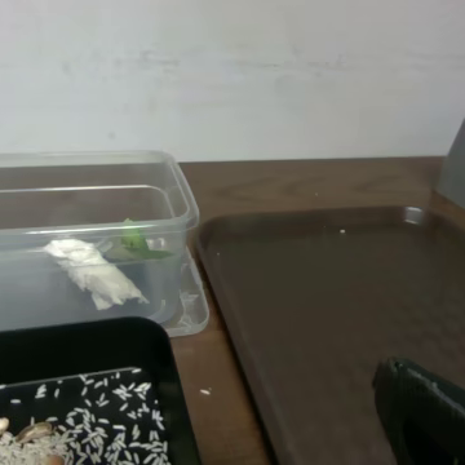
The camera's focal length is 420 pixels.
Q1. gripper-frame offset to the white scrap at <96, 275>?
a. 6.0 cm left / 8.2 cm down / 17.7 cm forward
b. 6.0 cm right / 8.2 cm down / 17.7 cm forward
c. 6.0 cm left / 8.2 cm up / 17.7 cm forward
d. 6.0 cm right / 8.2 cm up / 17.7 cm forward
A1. a

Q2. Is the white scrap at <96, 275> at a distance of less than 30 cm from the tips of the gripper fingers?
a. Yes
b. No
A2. a

